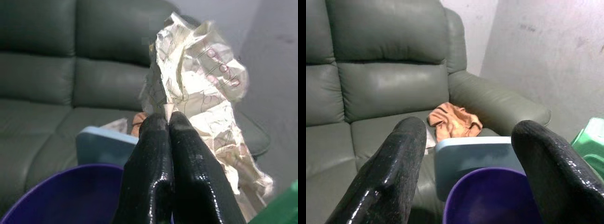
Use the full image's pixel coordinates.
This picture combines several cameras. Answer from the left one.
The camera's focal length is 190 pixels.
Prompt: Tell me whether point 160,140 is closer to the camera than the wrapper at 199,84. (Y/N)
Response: Y

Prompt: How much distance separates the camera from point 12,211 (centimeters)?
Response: 32.4 centimeters

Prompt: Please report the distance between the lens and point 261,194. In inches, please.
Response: 4.8 inches

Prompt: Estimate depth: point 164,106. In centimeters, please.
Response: 10.8 centimeters

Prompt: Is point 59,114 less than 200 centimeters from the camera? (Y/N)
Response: Y

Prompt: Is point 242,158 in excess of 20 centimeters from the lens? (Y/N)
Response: N

